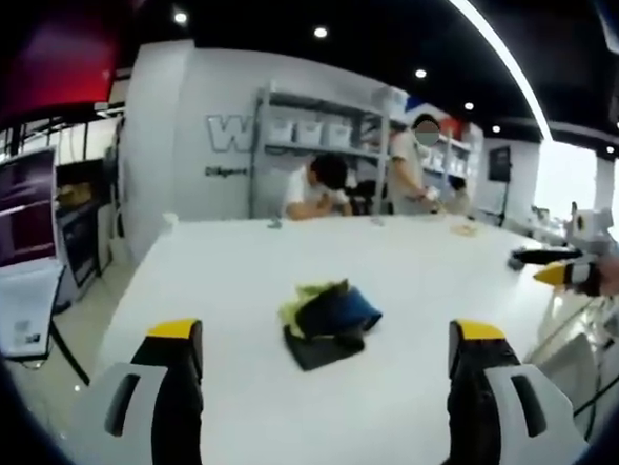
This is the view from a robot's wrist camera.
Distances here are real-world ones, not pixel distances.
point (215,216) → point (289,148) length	4.1 ft
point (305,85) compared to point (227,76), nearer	Point (227,76)
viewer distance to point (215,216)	8.7 ft
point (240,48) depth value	6.8 ft
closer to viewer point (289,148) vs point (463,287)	Point (463,287)
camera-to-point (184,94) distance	6.6 ft
